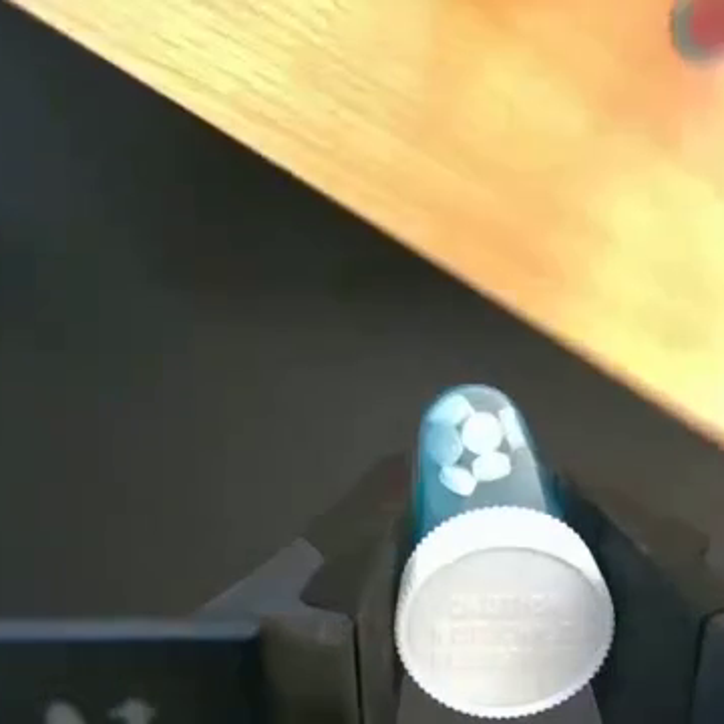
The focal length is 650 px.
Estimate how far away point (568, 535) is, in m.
0.075
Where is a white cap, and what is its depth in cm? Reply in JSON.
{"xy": [503, 620], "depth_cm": 7.6}
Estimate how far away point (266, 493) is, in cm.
21.3
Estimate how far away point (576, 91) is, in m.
0.178
